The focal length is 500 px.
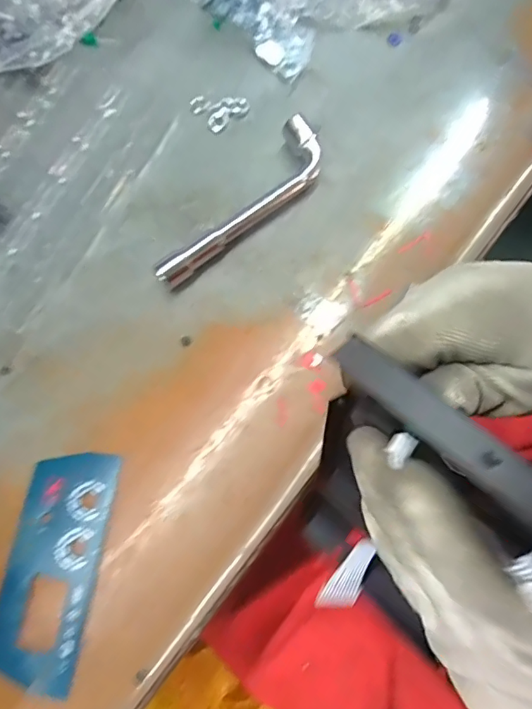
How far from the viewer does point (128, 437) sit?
0.34 meters

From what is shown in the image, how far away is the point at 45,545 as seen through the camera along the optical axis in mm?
318

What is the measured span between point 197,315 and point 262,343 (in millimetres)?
53

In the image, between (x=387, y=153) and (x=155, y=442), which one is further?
(x=387, y=153)

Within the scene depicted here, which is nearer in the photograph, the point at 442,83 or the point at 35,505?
the point at 35,505

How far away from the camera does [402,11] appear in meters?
0.43

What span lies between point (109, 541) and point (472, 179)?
14.57 inches

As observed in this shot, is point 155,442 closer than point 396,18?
Yes

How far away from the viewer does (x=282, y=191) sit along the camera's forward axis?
37.6cm

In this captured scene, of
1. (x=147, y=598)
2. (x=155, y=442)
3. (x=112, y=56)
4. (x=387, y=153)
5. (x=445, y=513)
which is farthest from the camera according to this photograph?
(x=112, y=56)

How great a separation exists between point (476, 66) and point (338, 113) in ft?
0.36

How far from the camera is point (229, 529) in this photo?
0.33 m

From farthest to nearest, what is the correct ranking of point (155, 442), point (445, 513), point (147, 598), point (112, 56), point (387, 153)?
point (112, 56), point (387, 153), point (155, 442), point (147, 598), point (445, 513)

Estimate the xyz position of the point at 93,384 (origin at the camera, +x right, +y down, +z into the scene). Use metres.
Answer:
(-0.120, 0.022, 0.352)

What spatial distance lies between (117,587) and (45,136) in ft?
1.12

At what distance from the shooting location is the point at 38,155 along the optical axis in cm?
40.6

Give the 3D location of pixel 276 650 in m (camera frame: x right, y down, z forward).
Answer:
(0.010, 0.283, 0.461)

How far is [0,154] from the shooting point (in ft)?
1.34

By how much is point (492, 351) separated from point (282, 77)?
328mm

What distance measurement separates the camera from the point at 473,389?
0.642ft

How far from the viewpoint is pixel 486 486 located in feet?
0.47

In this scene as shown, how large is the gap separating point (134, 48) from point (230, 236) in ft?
0.68

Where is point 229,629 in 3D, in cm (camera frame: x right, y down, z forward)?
(-3.4, 26.3, 46.4)
